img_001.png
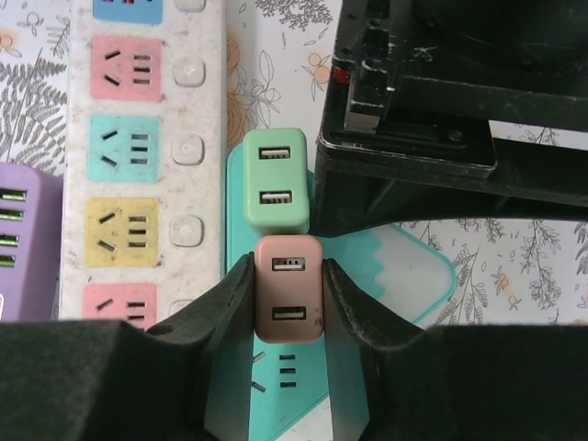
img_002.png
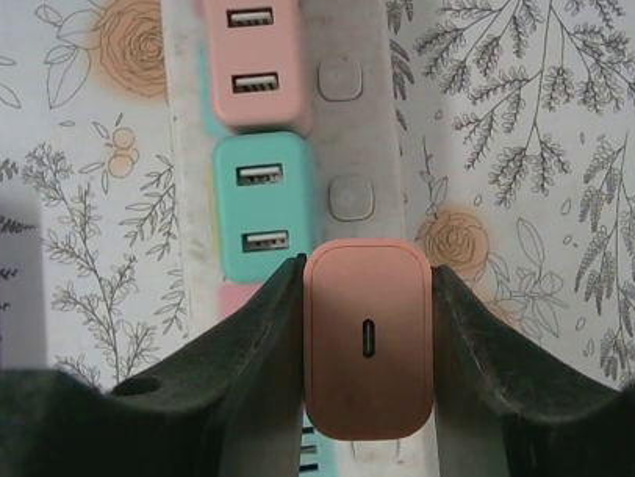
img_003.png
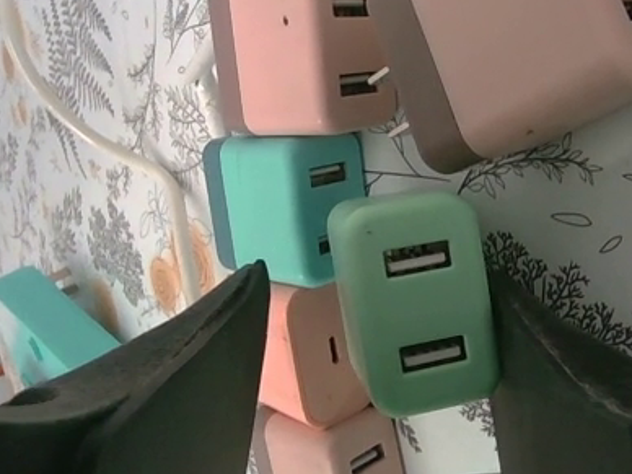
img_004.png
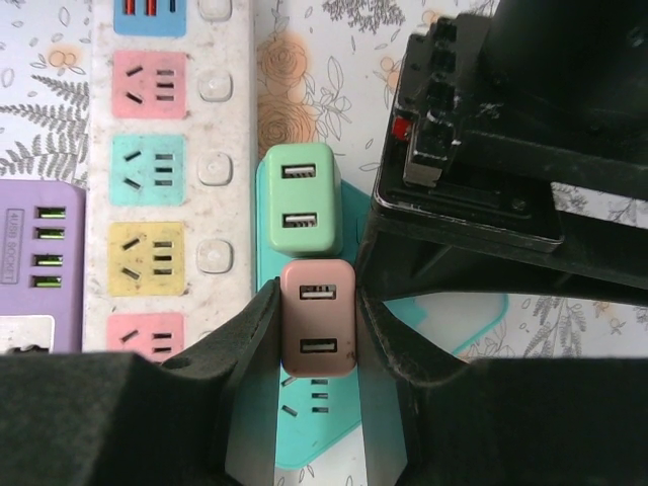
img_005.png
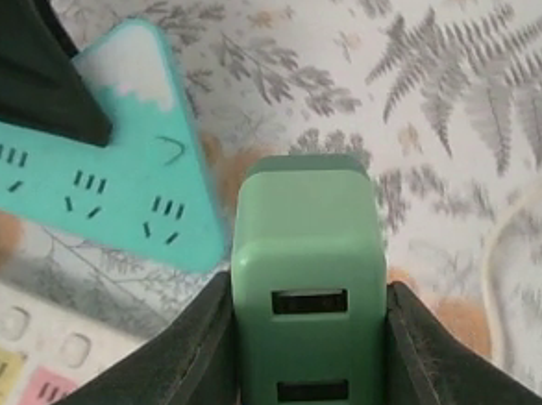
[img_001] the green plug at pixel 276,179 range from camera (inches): 5.4
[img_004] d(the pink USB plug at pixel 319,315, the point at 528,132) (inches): 3.2
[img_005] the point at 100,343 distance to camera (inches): 14.9
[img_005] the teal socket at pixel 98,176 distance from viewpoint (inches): 14.6
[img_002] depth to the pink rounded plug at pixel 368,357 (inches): 5.1
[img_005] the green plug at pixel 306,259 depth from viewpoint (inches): 4.8
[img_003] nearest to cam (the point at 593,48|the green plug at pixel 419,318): point at 593,48
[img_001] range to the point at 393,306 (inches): 7.2
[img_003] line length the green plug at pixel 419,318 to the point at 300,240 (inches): 2.0
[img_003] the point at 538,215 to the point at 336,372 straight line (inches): 3.1
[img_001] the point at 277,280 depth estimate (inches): 5.2
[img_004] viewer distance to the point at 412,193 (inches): 4.3
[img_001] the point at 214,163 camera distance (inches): 7.4
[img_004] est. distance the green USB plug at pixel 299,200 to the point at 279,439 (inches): 4.5
